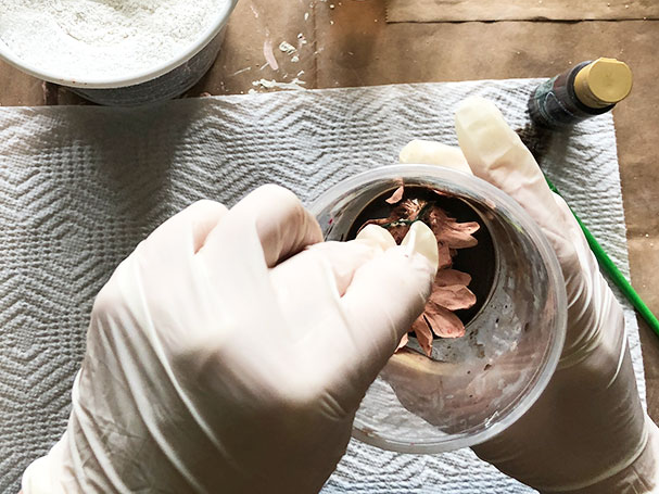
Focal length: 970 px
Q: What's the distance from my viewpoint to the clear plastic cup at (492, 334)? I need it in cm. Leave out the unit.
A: 41.8
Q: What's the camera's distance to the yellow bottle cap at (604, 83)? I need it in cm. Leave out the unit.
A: 44.5
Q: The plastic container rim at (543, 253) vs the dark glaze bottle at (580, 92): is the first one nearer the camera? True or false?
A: True.
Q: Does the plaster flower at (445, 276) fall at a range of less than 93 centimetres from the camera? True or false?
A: True.
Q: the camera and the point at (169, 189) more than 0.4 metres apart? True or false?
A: True.
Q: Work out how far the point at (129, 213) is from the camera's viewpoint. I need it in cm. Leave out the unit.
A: 47.5
